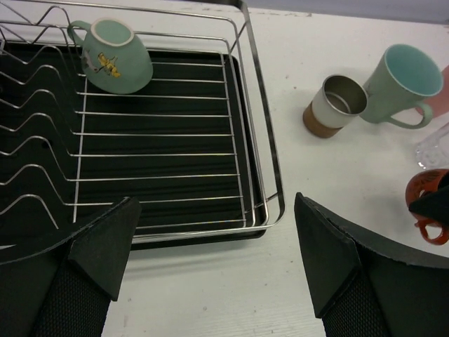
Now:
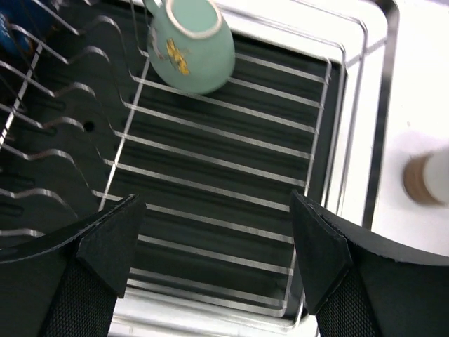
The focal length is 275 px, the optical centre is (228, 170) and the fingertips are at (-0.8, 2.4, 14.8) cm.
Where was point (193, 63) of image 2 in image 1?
[121, 66]
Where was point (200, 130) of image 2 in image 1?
[141, 120]
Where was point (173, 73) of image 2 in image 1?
[108, 79]
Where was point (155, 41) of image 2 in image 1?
[89, 60]
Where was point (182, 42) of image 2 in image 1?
[110, 52]
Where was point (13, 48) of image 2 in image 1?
out of view
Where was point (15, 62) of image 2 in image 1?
out of view
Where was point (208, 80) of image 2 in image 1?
[136, 80]
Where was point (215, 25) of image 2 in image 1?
[130, 36]
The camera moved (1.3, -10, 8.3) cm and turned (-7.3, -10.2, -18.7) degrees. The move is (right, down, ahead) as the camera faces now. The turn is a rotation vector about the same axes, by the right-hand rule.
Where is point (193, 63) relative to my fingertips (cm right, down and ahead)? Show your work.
Match in image 1: (121, 66)
Lens distortion: small
Corrected for the turn = (121, 66) rotated by (7.3, 10.2, 18.7) degrees = (213, 7)
Disparity in y = 7 - 63 = -56 px
Pixels from centre = 7 - 170 = -163 px
Depth = (focal length * move down - pixels from centre * move ahead) / disparity = (275 * (-10) - (-163) * 8.3) / (-56) = (-2750 - (-1352.9)) / (-56) = -1397.1 / (-56) = 24.9 cm
Right of the camera = (x - centre x) * depth / focal length = (193 - 228) * 24.9 / 275 = -3.2 cm
Down from the camera = (y - centre y) * depth / focal length = (63 - 170) * 24.9 / 275 = -9.7 cm
From the fingertips = (right, down, depth) - fingertips = (-3.2, -9.7, 24.9) - (-0.8, 2.4, 14.8) = (-2.4, -12.1, 10.1) cm
Is that point where the fingertips would close? no
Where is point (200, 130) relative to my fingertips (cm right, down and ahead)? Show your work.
Match in image 1: (141, 120)
Lens distortion: small
Corrected for the turn = (141, 120) rotated by (7.3, 10.2, 18.7) degrees = (216, 68)
Disparity in y = 68 - 130 = -62 px
Pixels from centre = 68 - 170 = -102 px
Depth = (focal length * move down - pixels from centre * move ahead) / disparity = (275 * (-10) - (-102) * 8.3) / (-62) = (-2750 - (-846.6)) / (-62) = -1903.4 / (-62) = 30.7 cm
Right of the camera = (x - centre x) * depth / focal length = (200 - 228) * 30.7 / 275 = -3.1 cm
Down from the camera = (y - centre y) * depth / focal length = (130 - 170) * 30.7 / 275 = -4.5 cm
From the fingertips = (right, down, depth) - fingertips = (-3.1, -4.5, 30.7) - (-0.8, 2.4, 14.8) = (-2.3, -6.9, 15.9) cm
Is that point where the fingertips would close? no
